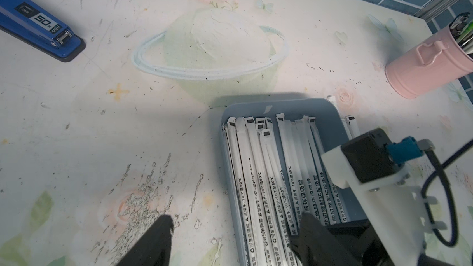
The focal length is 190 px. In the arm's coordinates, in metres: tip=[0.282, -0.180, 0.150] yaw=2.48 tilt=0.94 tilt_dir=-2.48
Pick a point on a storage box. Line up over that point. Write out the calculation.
Storage box: pixel (263, 106)
Where the gripper would land: (195, 209)
Error right in the image ≈ 0.077 m
Error up in the image ≈ 0.118 m
Image right, in the arm's axes = (cos(yaw), sin(yaw)) = (cos(2.48), sin(2.48)) = (-0.789, 0.614)
Image up, in the arm's axes = (-sin(yaw), cos(yaw)) = (-0.614, -0.789)
Move = error right × image right + error up × image up = 0.077 × (-0.789, 0.614) + 0.118 × (-0.614, -0.789) = (-0.133, -0.046) m
Target = tip + move = (0.282, -0.180) + (-0.133, -0.046) = (0.149, -0.226) m
Length of the move = √((-0.133)² + (-0.046)²) = 0.141 m
Already lined up (within 0.02 m)? 0.141 ≥ 0.02, so no
